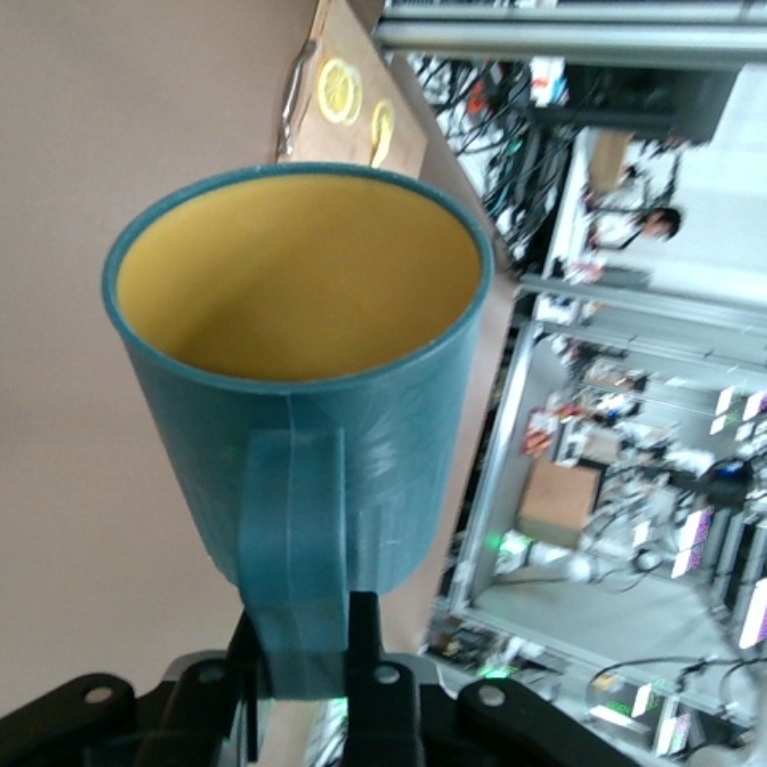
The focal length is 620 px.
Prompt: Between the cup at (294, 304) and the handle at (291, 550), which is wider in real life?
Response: cup

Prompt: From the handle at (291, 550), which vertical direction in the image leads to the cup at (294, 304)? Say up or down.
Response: up

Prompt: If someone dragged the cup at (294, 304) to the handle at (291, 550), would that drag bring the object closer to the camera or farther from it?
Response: closer

